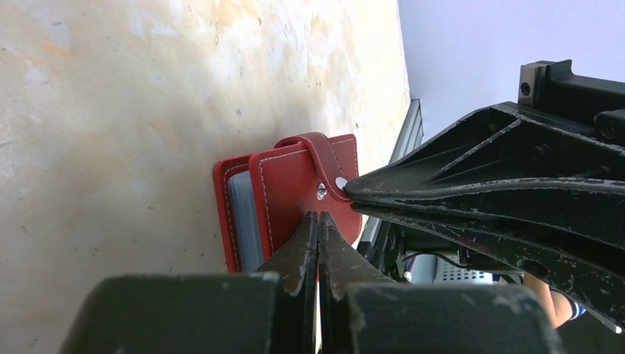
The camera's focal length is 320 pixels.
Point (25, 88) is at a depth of 72 millimetres.
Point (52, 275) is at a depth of 75 millimetres.
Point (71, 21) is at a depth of 81 millimetres.
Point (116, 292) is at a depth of 32 millimetres.
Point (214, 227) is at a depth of 123 millimetres.
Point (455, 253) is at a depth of 329 millimetres.
